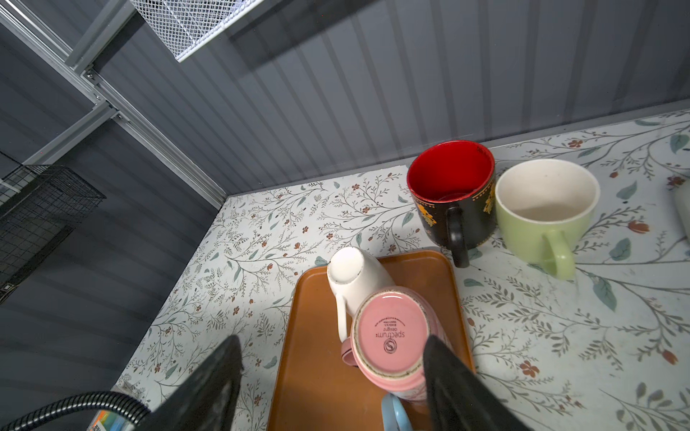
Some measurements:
**To slide the handle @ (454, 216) toward the centre of the photo, which side of it should you push on, left or right?**
right

**From the camera's view, if the gripper moved a little leftward, would the space between it and the handle get smaller or larger?**
larger

